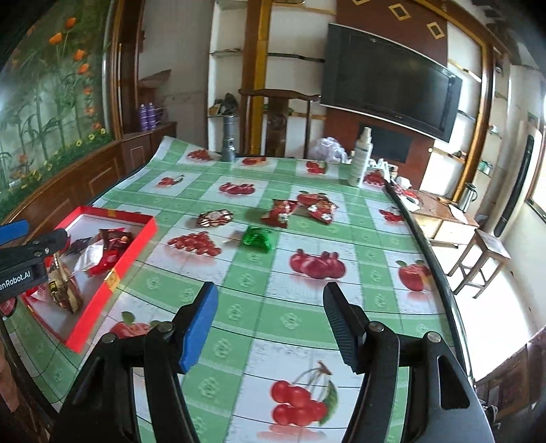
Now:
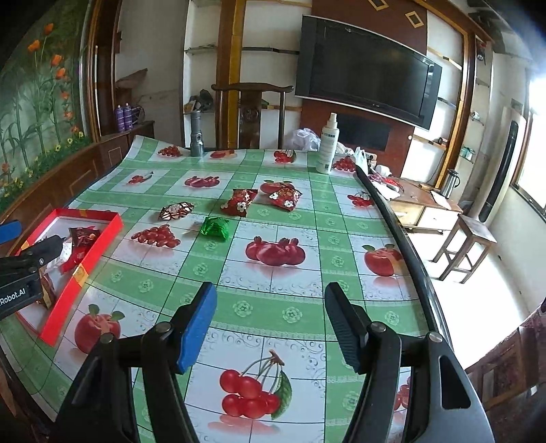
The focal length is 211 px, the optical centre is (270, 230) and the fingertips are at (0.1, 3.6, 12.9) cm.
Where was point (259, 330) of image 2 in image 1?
[307, 341]
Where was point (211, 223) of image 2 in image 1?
[255, 233]
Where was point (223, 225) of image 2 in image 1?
[266, 236]
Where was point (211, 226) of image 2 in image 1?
[254, 236]
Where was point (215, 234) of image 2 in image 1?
[258, 245]
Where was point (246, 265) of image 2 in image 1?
[291, 277]
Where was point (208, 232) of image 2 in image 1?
[251, 242]
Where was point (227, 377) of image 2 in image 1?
[278, 388]
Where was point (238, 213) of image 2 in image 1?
[279, 224]
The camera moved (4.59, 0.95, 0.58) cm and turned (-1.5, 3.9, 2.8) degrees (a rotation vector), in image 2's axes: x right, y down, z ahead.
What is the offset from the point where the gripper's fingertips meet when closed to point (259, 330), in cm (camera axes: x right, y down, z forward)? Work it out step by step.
Match in image 1: (307, 341)
Lens distortion: too large to triangulate
Depth by eye: about 21.3 cm
Right of the camera: about -1.2 cm
Down from the camera: about 10.9 cm
From the fingertips = (right, down, depth) - fingertips = (-1.2, 10.9, 21.3) - (0.1, 3.6, 12.9) = (-1.3, 7.3, 8.4) cm
Between the fingers? no
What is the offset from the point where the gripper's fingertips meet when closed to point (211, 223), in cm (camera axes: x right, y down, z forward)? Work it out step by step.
Match in image 1: (255, 233)
Lens distortion: small
With the camera's turn undone = (255, 233) rotated by (1.5, -3.9, -2.8) degrees = (241, 229)
Shift in x = 241 - 211 = 30 px
Pixels from centre = 241 - 270 = -29 px
Depth = (focal length * move right - pixels from centre * move ahead) / shift = (211 * 4.59 - (-29) * 0.58) / 30 = (968.49 - (-16.82)) / 30 = 985.31 / 30 = 32.8 cm
Right of the camera: about -9.4 cm
Down from the camera: about -1.2 cm
From the fingertips = (right, down, depth) - fingertips = (-9.4, -1.2, 32.8) - (0.1, 3.6, 12.9) = (-9.5, -4.8, 19.9) cm
Between the fingers? no
